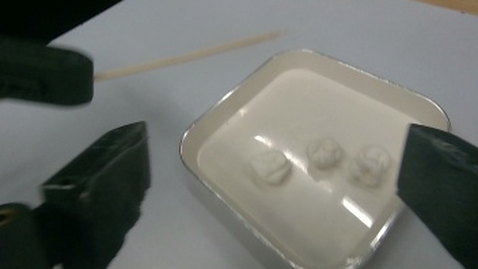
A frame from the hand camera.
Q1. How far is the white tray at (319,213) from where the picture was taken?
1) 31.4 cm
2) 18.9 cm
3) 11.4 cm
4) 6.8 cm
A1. 2

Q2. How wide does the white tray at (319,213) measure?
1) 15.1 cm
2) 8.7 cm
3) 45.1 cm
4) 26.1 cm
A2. 1

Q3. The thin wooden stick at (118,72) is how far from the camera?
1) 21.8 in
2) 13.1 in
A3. 2

